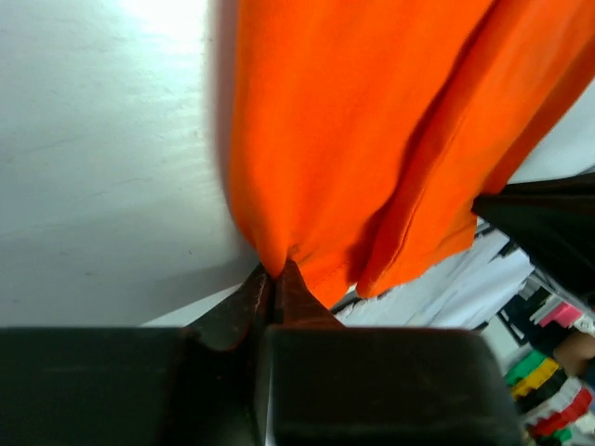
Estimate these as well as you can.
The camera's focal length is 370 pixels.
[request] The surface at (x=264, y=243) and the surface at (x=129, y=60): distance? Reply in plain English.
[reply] Going straight from the surface at (x=264, y=243) to the surface at (x=129, y=60) covers 6.8 cm.
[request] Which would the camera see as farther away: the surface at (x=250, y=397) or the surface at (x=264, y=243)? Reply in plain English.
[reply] Between the surface at (x=250, y=397) and the surface at (x=264, y=243), the object deeper in the scene is the surface at (x=264, y=243).
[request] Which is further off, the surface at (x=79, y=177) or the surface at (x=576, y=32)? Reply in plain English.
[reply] In this photo, of the surface at (x=79, y=177) and the surface at (x=576, y=32), the more distant one is the surface at (x=576, y=32).
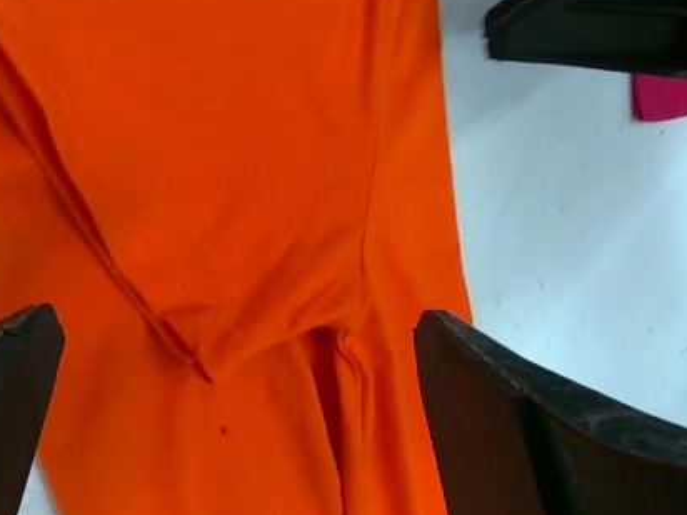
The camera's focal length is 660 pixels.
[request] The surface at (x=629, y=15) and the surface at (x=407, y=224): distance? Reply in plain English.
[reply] Going straight from the surface at (x=629, y=15) to the surface at (x=407, y=224) covers 12.1 cm.
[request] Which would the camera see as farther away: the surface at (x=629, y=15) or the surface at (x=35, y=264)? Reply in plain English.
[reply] Between the surface at (x=629, y=15) and the surface at (x=35, y=264), the object deeper in the scene is the surface at (x=629, y=15).
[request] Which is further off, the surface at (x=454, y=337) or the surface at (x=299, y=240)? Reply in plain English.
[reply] In this photo, of the surface at (x=454, y=337) and the surface at (x=299, y=240), the more distant one is the surface at (x=299, y=240).
